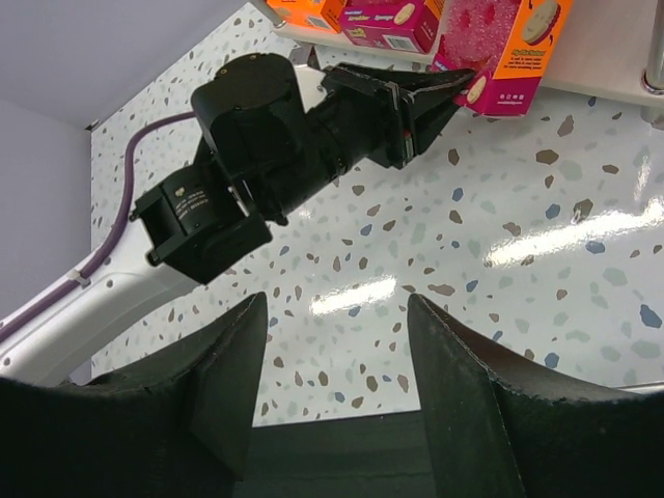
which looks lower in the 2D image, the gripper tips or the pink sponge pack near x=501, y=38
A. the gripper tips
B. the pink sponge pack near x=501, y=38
A

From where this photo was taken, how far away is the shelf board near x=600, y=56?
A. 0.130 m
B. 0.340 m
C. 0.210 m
B

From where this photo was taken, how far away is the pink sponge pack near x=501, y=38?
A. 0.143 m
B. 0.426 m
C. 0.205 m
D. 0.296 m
D

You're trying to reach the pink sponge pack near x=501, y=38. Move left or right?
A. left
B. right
B

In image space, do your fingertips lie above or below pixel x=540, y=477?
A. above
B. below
A

